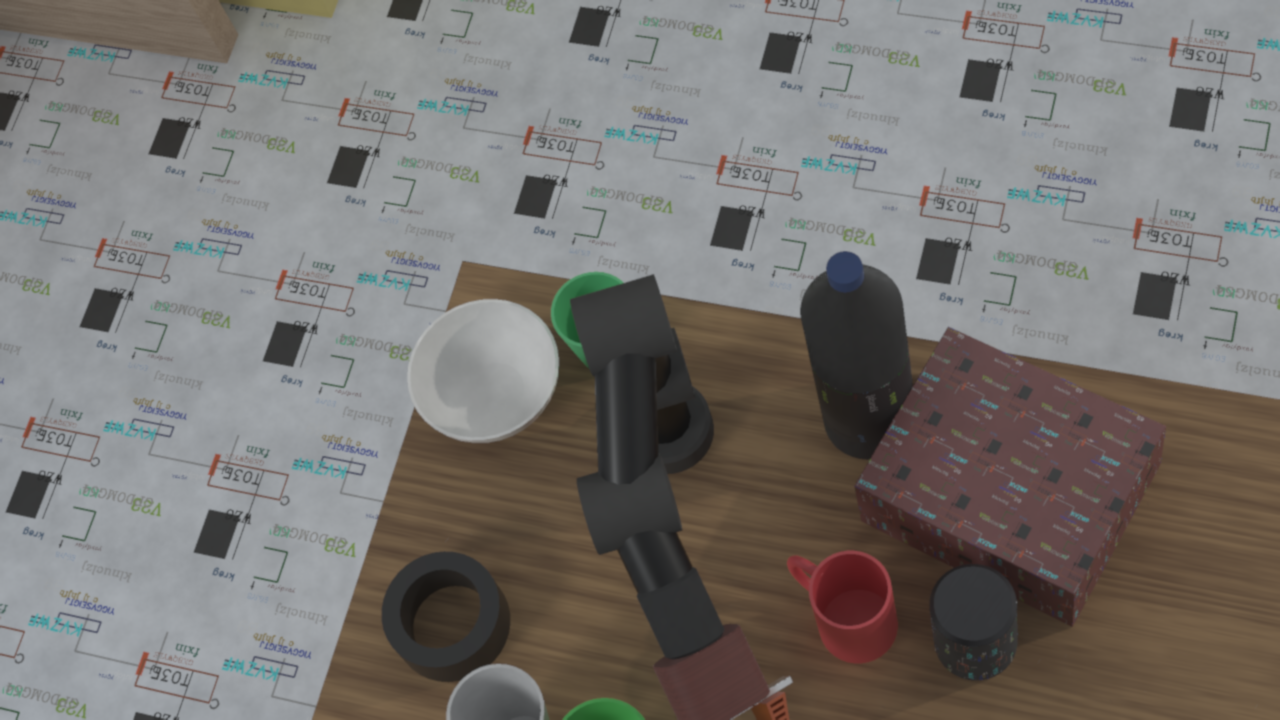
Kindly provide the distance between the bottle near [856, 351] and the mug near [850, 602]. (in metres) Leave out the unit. 0.27
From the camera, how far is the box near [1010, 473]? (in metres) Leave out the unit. 1.89
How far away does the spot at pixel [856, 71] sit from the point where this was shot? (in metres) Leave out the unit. 2.98
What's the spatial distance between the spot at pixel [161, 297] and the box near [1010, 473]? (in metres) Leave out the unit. 1.52
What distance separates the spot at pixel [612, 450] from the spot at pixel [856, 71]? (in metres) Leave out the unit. 1.36
